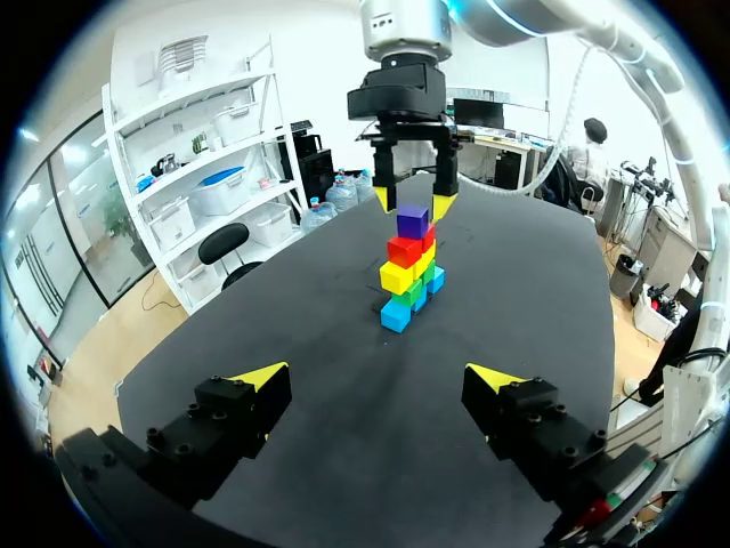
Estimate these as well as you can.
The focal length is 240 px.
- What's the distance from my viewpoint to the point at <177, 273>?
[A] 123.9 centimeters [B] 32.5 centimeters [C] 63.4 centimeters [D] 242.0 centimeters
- [A]
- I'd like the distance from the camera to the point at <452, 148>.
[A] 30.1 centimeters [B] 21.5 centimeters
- [B]
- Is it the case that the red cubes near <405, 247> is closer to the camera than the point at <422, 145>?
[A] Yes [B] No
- [A]
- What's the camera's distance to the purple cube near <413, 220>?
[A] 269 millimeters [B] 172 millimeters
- [A]
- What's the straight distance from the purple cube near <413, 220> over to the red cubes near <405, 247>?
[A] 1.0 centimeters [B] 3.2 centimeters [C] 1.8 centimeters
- [B]
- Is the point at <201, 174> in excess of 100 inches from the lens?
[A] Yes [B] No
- [B]
